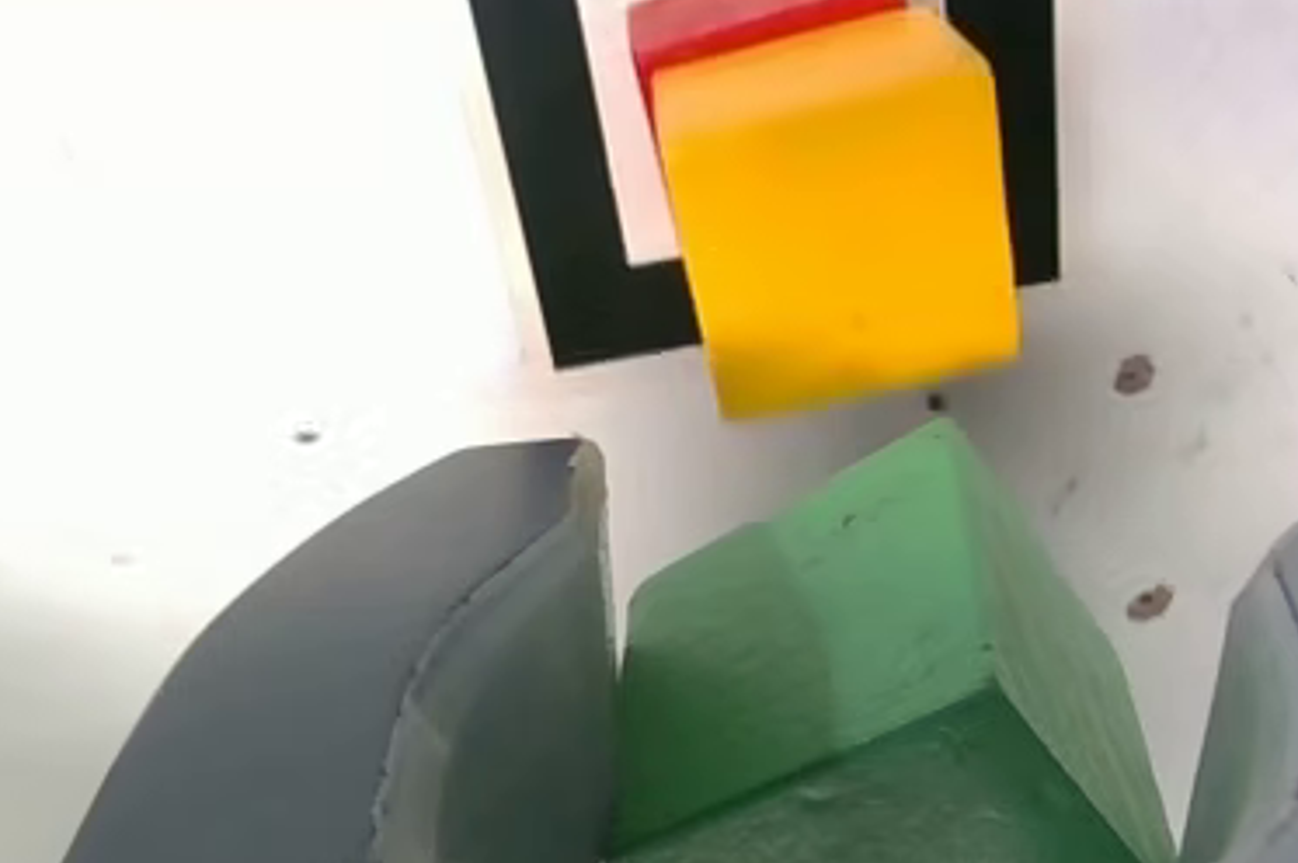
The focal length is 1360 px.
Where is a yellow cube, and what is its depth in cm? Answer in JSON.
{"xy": [836, 217], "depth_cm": 16.6}
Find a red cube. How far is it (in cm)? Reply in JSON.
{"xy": [753, 5], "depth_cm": 20.2}
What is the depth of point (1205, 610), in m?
0.29
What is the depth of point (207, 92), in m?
0.24
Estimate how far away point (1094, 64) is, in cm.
23.4
